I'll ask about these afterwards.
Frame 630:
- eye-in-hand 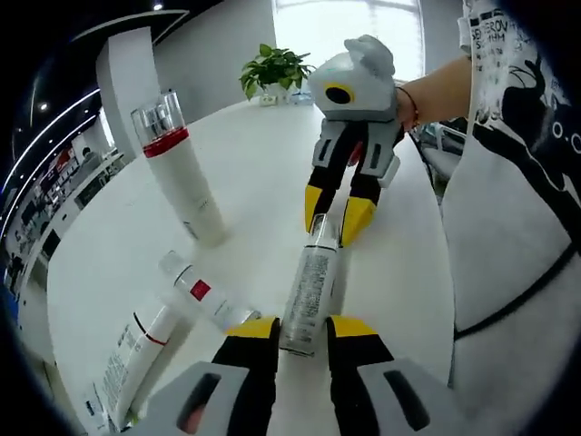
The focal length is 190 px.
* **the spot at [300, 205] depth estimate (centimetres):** 23.6
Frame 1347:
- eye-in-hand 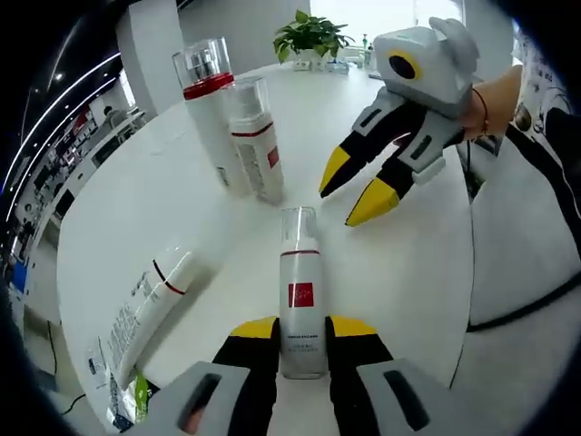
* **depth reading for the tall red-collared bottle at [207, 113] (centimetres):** 12.2
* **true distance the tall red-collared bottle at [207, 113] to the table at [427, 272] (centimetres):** 22.7
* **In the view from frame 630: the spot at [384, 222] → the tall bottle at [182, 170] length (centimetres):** 21.2
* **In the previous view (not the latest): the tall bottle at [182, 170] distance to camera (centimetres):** 13.9
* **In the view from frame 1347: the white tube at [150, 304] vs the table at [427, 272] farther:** table
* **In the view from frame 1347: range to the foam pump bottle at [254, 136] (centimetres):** 12.7
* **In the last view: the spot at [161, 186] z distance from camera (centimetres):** 24.3
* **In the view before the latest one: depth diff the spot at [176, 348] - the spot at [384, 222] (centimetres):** -8.1
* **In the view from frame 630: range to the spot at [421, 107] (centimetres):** 17.7
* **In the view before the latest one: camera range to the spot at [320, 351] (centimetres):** 12.1
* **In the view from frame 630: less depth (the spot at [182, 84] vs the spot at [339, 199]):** spot at [339, 199]
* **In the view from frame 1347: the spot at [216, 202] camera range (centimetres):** 20.5
